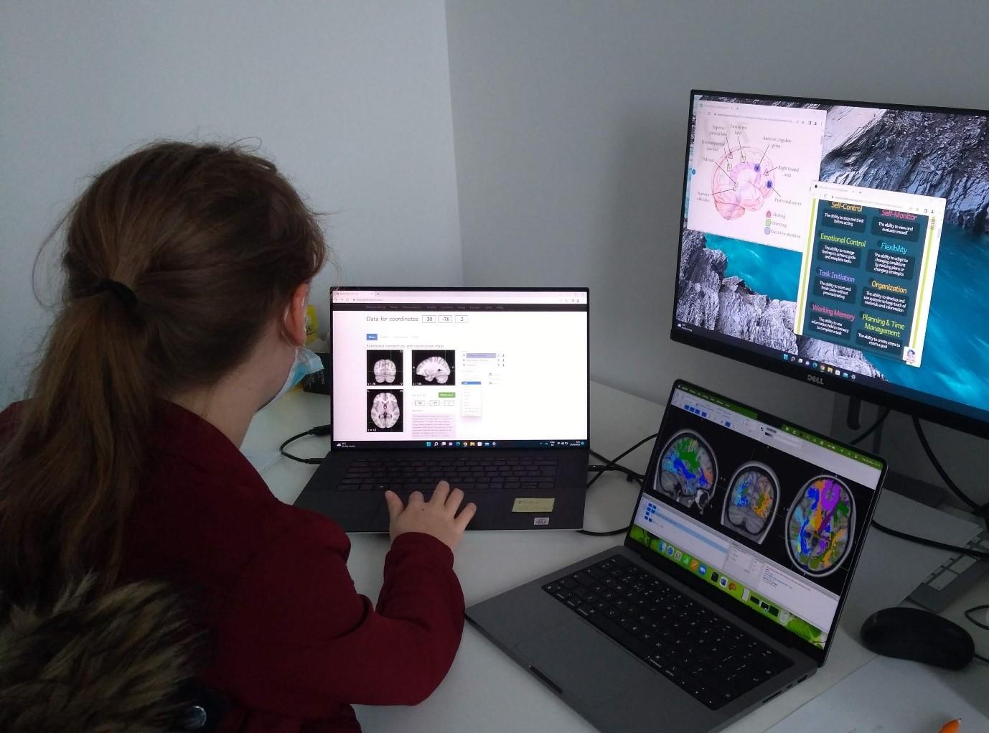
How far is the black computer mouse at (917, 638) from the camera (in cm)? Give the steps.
Opposite edges: (862, 624), (975, 648)
Real size ~ 11.7 cm
Apparent size = sqrt((975 - 862)**2 + (648 - 624)**2) = 116 px
Focal length ~ 840 px
Depth = focal length * real size / apparent size = 840 * 11.7 / 116 = 84.7 cm
